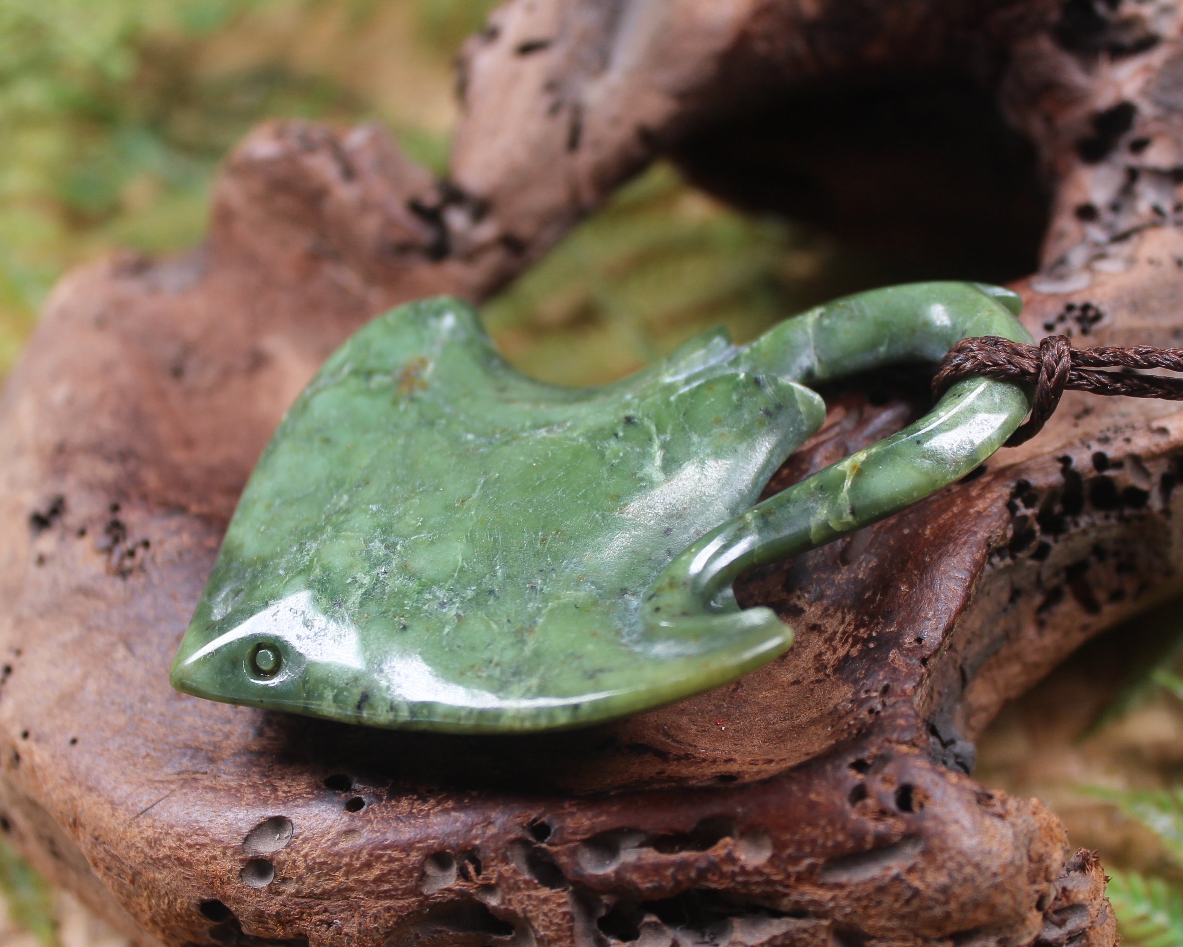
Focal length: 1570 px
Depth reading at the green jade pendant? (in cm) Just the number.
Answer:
10.1
